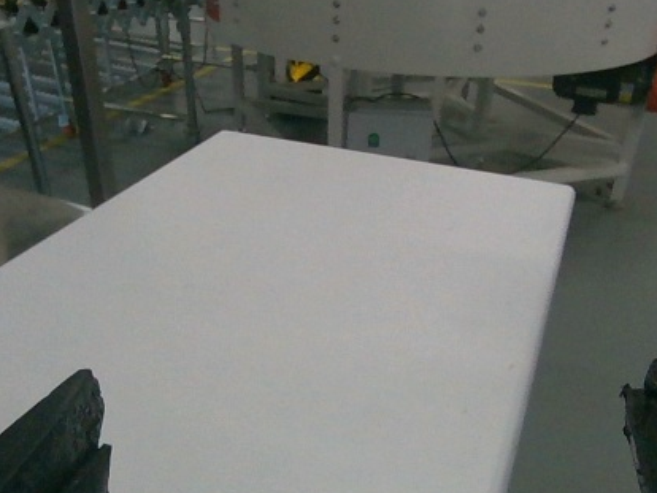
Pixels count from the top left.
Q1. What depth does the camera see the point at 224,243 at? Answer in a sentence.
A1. The distance from the camera to the point at 224,243 is 67.6cm.

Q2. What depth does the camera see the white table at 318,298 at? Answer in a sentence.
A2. The distance from the camera to the white table at 318,298 is 58.9cm.

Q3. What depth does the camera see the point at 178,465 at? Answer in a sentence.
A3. The distance from the camera to the point at 178,465 is 41.7cm.

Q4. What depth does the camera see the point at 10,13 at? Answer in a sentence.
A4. The distance from the camera to the point at 10,13 is 172.5cm.

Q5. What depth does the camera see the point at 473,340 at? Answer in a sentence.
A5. The distance from the camera to the point at 473,340 is 53.6cm.

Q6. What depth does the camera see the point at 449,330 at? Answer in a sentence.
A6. The distance from the camera to the point at 449,330 is 54.8cm.

